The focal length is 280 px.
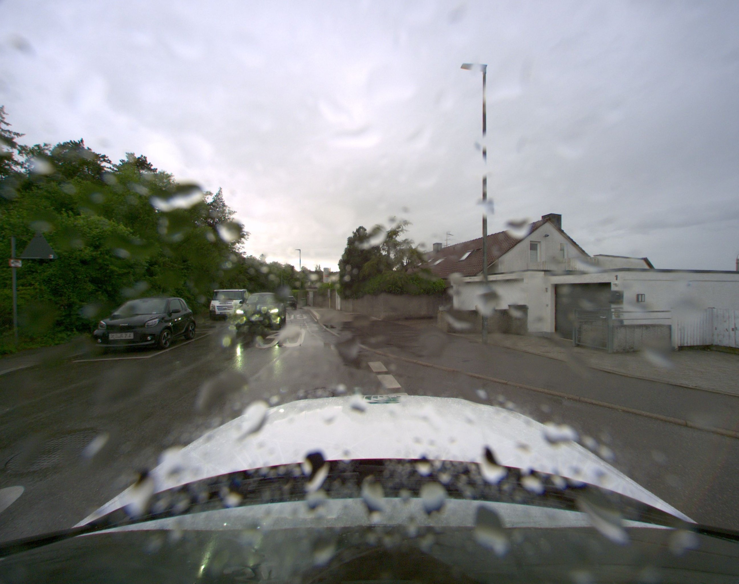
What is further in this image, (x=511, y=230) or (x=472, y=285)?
(x=511, y=230)

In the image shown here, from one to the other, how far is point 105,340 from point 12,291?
10.5ft

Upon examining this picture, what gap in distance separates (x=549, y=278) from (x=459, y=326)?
4.34m

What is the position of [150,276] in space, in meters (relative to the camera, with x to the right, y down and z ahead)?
(-11.26, -0.67, 13.90)

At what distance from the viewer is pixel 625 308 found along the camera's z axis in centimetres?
857

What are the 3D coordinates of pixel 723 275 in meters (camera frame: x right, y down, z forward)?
(11.79, -0.51, 9.36)

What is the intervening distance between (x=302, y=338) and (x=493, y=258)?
13148 millimetres

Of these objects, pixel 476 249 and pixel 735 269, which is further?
pixel 476 249

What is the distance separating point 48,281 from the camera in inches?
353

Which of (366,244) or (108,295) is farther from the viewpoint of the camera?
(366,244)

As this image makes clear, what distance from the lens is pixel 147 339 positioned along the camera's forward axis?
7742 mm

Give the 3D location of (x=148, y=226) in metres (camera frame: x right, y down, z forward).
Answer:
(-16.10, -4.48, 19.71)

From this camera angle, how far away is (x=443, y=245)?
107 ft

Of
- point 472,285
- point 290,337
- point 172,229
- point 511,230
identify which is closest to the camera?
point 290,337

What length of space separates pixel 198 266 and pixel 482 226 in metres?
20.2

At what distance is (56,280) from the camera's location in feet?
29.8

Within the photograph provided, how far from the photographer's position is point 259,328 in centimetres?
1201

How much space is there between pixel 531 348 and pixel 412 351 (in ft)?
28.4

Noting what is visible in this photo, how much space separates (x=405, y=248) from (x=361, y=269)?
11.2 ft

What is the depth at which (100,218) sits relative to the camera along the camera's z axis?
1141cm

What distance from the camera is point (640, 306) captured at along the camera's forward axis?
868cm

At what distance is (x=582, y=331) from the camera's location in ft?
26.9

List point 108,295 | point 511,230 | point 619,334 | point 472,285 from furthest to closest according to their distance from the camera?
point 511,230 → point 472,285 → point 108,295 → point 619,334
